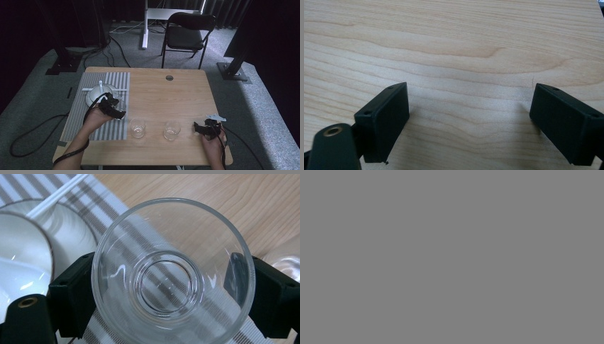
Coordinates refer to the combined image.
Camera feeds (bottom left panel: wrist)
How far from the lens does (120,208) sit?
0.709ft

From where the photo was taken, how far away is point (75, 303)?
0.228 feet

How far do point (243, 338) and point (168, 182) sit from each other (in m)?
0.20

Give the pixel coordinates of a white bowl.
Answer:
(12, 259)

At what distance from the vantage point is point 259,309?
7.7cm

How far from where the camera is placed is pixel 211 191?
207 millimetres

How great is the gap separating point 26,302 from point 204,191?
0.21m

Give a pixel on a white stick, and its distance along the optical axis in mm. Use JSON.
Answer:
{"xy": [57, 194], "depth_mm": 204}

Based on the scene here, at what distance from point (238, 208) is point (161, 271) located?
0.400 ft

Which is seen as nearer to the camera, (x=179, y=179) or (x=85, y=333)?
(x=85, y=333)

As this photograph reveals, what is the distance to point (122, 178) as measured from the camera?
8.93 inches

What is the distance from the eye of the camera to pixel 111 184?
22.7cm

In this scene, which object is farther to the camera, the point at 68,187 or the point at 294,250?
the point at 68,187

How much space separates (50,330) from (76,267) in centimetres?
3.4

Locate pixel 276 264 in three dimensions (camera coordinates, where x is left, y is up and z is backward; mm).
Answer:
(-132, -6, -175)

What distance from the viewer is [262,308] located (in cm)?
7.5

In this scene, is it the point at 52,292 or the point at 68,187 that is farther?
the point at 68,187

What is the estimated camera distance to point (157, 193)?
0.707ft

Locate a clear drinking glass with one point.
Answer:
(173,240)

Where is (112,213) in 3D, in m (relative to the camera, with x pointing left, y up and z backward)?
(0.048, 0.058, -0.216)
